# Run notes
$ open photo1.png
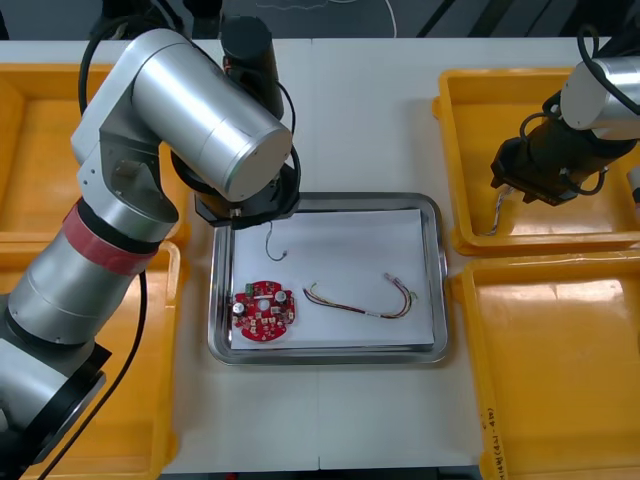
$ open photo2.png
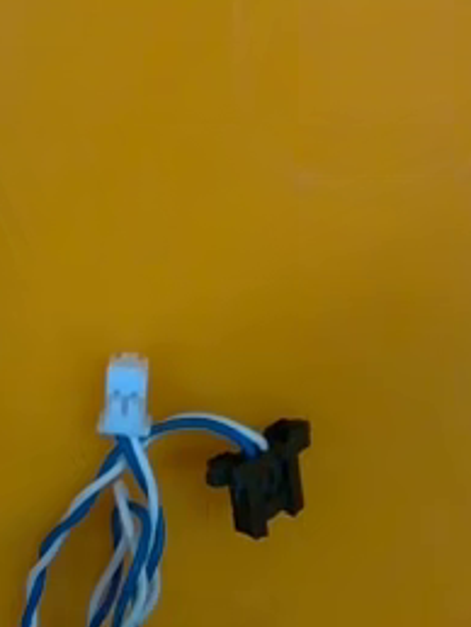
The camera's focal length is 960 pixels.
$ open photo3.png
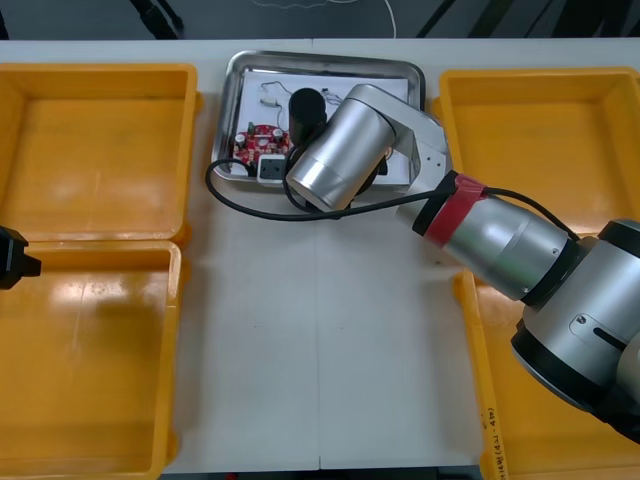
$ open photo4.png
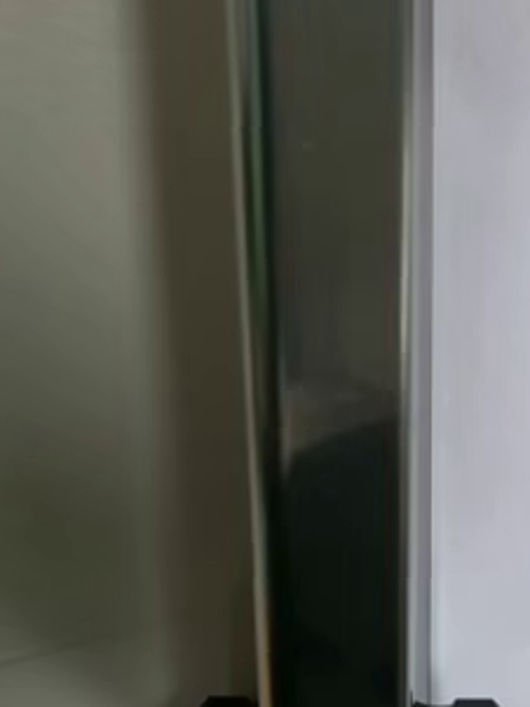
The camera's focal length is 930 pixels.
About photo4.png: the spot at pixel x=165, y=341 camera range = 0.09 m
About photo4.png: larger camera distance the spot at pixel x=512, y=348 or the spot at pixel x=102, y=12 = the spot at pixel x=512, y=348
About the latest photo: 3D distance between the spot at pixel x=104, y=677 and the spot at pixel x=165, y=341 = 0.04 m
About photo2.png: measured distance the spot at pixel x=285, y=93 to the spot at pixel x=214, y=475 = 0.04 m
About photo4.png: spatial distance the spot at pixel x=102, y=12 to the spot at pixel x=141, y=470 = 0.05 m
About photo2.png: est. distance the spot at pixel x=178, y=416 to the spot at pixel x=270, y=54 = 0.04 m
